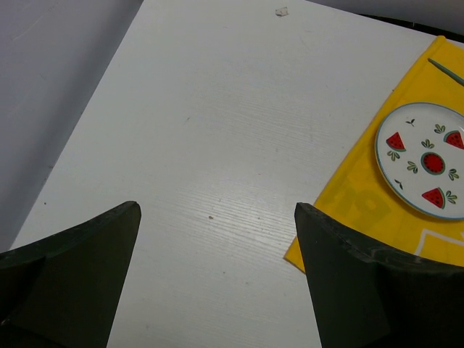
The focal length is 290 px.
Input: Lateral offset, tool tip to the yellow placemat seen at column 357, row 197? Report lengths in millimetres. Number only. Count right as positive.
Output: 207
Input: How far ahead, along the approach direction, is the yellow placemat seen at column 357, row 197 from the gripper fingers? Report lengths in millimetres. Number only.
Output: 174
